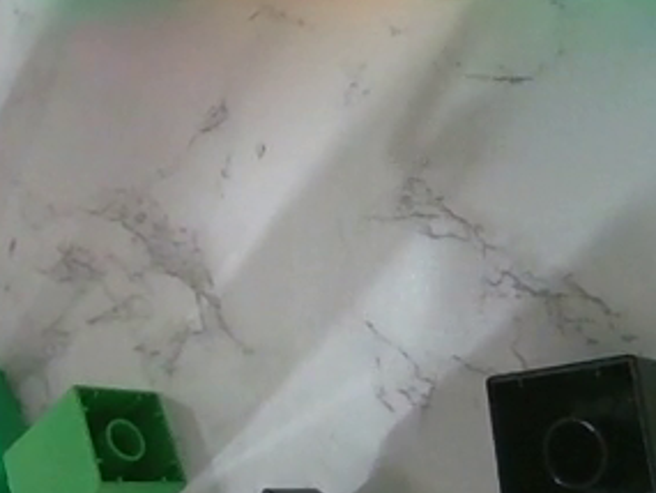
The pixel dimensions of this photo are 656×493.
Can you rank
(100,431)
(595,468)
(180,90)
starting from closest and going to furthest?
(595,468), (100,431), (180,90)

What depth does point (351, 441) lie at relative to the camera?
0.781 ft

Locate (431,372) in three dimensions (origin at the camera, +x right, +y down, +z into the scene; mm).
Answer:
(25, 30, 226)

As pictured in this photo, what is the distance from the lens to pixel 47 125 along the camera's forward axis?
0.359 m

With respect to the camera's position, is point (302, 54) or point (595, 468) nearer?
point (595, 468)

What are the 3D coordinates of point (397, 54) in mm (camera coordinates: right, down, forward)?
(19, -54, 250)

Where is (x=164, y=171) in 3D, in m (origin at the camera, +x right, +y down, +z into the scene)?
(-0.056, -0.026, 0.306)

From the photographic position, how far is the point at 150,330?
0.969ft

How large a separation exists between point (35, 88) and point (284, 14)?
14.1 centimetres

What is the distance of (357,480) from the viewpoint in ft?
0.770

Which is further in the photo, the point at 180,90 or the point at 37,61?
the point at 37,61

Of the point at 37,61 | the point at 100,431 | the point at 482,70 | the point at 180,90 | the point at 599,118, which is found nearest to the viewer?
the point at 599,118

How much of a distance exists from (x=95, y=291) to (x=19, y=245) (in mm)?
57

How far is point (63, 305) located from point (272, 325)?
10.4cm

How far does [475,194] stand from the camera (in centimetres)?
22.6

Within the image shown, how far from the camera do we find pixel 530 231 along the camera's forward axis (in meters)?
0.215

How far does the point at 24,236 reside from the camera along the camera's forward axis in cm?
35.4

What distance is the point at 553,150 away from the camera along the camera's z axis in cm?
21.5

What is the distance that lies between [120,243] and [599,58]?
17.6 cm

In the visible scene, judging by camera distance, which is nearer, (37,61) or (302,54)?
(302,54)

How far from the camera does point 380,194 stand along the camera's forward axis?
0.245m

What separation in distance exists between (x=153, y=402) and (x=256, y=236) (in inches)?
2.41

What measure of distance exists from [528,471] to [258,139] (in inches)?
5.41
